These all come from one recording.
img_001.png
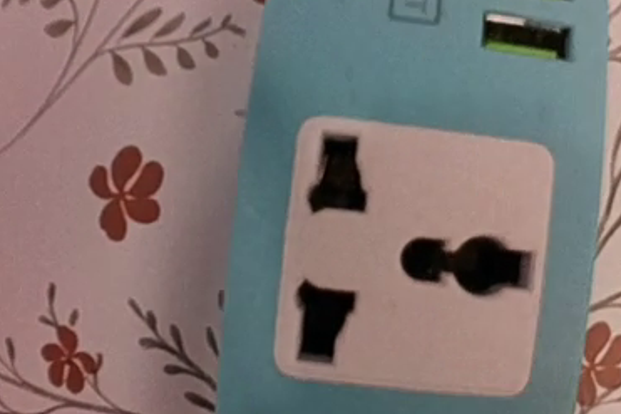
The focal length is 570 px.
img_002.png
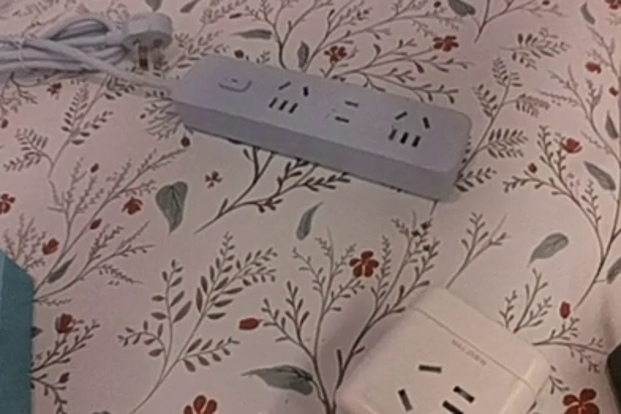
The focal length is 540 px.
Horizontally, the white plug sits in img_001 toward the right.
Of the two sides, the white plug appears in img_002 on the right.
